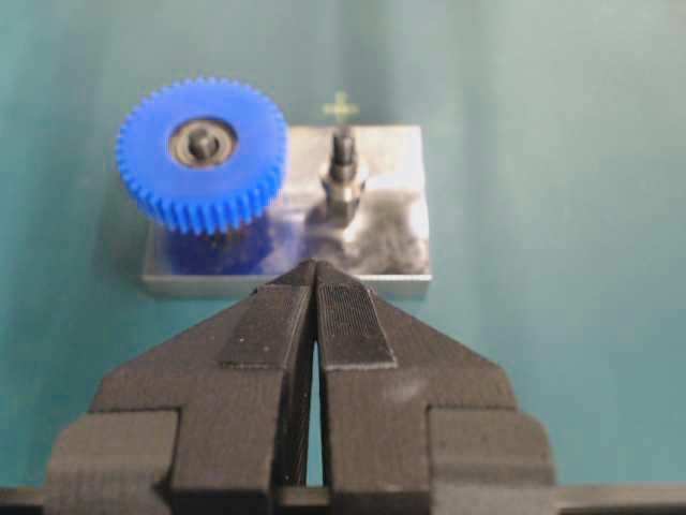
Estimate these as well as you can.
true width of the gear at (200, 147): 0.081 m.
